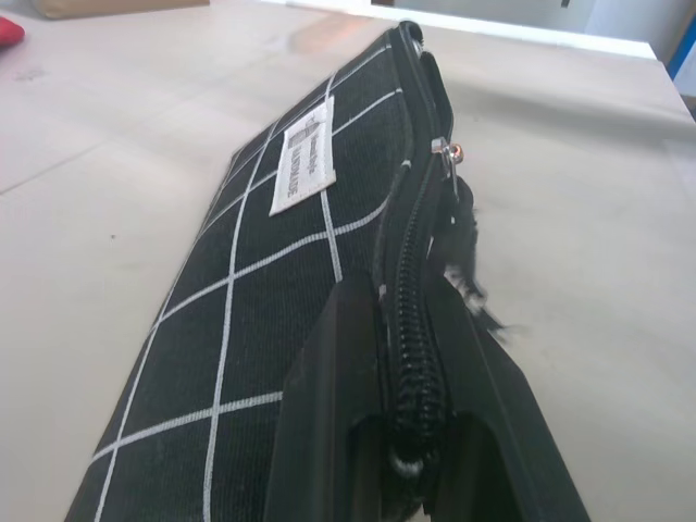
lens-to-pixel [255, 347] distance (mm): 117
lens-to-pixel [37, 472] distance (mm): 127
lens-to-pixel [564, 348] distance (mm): 168
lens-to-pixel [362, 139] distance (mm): 144
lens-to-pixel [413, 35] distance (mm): 178
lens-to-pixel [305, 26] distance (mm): 565
